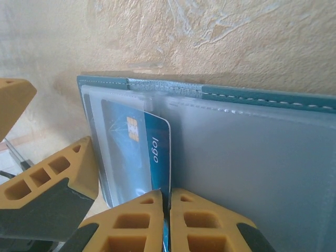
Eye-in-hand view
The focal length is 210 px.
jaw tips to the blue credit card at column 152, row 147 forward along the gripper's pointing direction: 0.4 in
